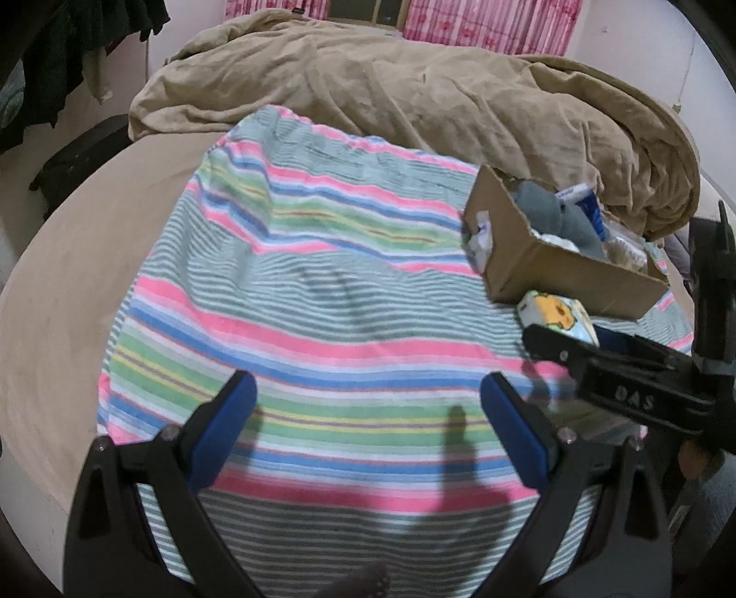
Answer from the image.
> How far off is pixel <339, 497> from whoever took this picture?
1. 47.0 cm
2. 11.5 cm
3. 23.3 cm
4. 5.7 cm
2
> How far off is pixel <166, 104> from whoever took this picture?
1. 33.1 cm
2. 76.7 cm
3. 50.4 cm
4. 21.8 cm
1
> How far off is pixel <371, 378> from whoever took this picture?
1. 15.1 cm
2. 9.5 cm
1
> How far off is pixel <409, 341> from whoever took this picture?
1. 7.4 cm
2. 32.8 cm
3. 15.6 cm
3
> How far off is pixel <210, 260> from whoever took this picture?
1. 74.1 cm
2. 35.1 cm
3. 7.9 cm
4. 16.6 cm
4
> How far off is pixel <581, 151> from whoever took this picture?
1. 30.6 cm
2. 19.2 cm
1
